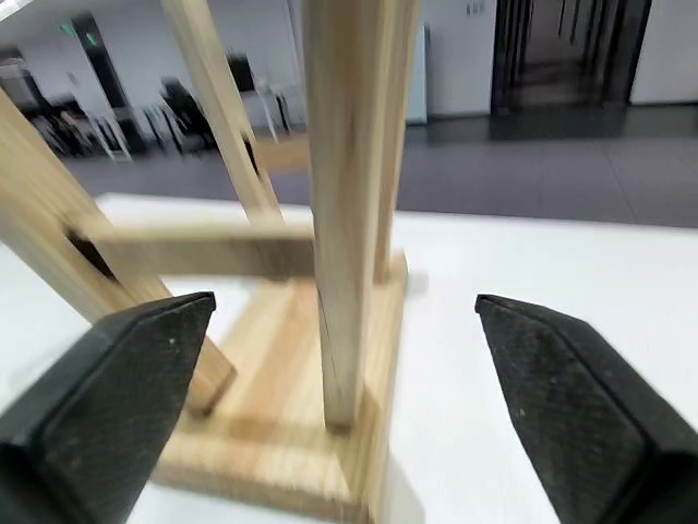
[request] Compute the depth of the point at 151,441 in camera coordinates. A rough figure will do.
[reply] 74 mm
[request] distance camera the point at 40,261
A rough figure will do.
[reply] 135 mm
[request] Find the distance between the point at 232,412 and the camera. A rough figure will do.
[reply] 197 mm
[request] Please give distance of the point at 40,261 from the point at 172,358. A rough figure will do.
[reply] 101 mm
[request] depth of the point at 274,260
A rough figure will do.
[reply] 144 mm
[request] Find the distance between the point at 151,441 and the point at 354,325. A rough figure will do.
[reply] 77 mm
